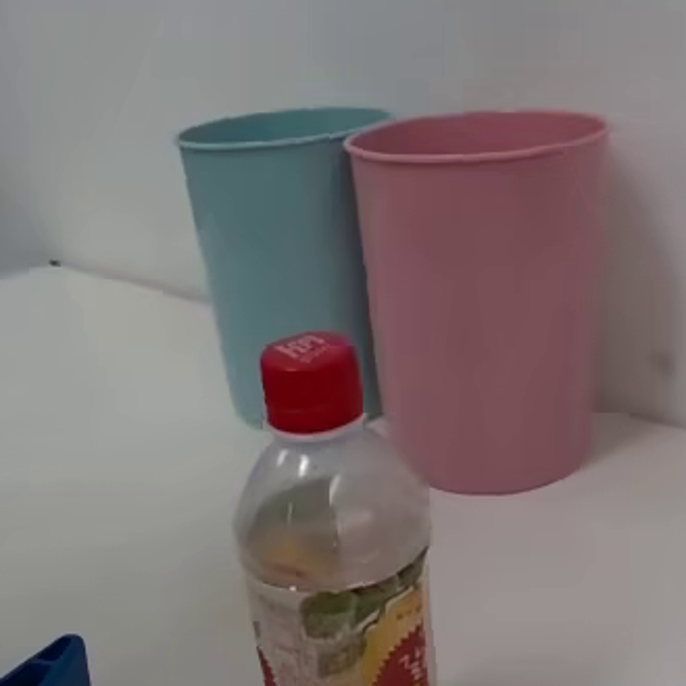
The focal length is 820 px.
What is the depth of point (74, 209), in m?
1.041
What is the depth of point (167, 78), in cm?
81.6
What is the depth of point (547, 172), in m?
0.448
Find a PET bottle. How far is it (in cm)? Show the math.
Position in the image: (338, 611)
Endpoints: (249, 605), (428, 591)
Span in the image = √((428 − 249)² + (605 − 591)²) = 180 px
Actual span ≈ 6.1 cm
Distance = focal length × actual span / span in the image = 820 × 6.1 / 180 = 27.8 cm
